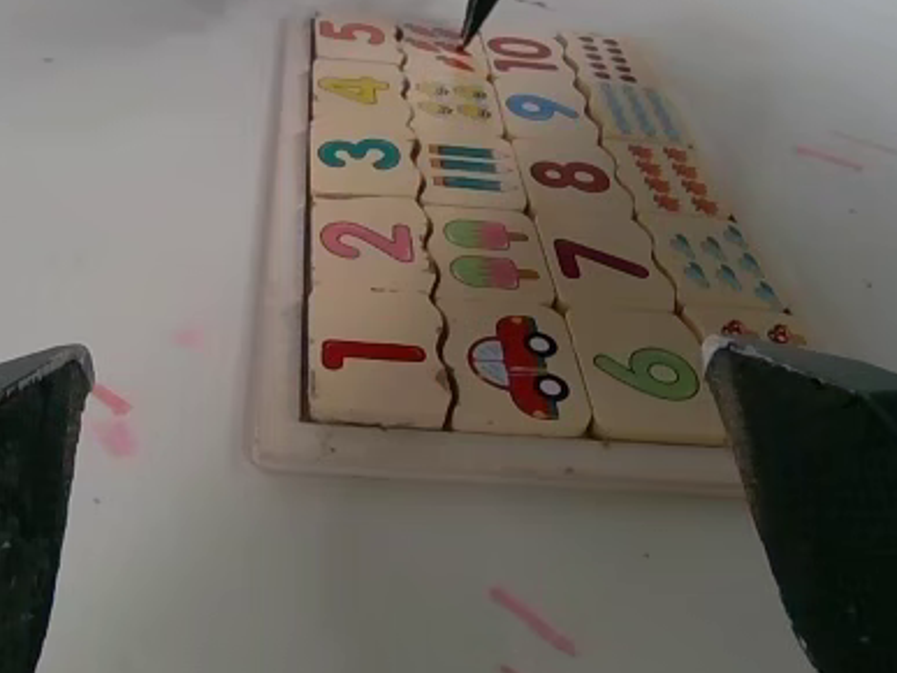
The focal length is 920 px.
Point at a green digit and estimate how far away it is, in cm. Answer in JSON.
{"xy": [647, 360], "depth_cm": 19.1}
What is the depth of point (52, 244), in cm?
20.8
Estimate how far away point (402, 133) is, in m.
0.253
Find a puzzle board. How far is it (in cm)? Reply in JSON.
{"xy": [508, 254], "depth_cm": 21.4}
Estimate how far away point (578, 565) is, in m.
0.157
